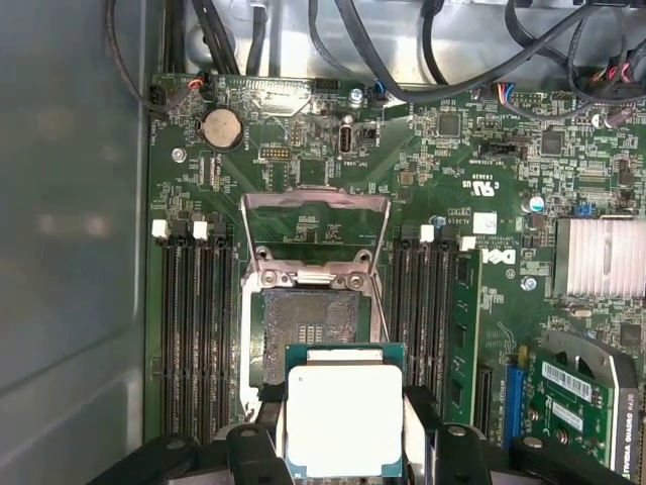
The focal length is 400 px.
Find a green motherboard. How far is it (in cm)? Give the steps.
Location: (480, 177)
Edges: (148, 257), (565, 262)
Size in the image = √((565 − 148)² + (262 − 257)²) = 417 px
Real size ≈ 22.9 cm
Distance = focal length × real size / size in the image = 400 × 22.9 / 417 = 22.0 cm
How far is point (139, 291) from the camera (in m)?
0.214
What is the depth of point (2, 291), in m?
0.120
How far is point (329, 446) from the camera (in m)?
0.144
